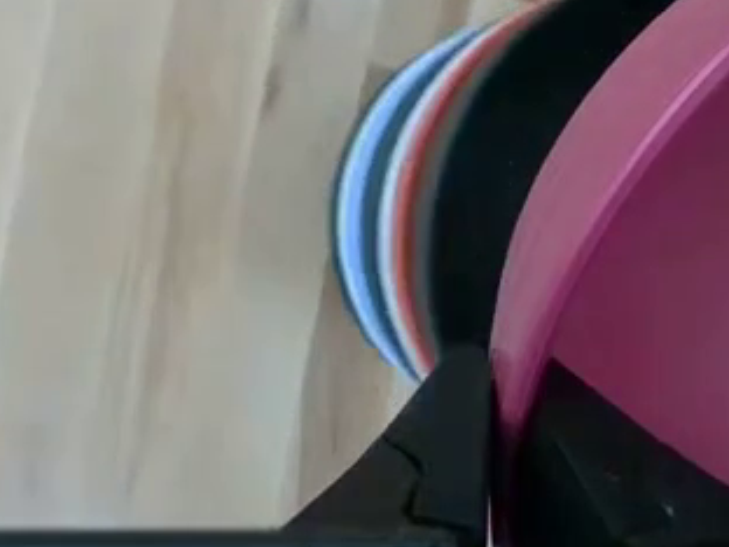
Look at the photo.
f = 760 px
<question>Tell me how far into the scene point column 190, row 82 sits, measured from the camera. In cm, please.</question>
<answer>About 34.2 centimetres.</answer>
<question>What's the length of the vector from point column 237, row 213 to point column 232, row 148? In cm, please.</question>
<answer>3.0 centimetres or so.</answer>
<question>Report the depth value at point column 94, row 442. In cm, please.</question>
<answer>Depth: 35.2 centimetres.</answer>
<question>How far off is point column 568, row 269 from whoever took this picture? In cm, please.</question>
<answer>It's 8.0 centimetres away.</answer>
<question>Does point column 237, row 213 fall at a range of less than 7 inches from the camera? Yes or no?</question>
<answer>no</answer>
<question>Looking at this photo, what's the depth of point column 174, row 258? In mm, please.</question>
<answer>Roughly 349 millimetres.</answer>
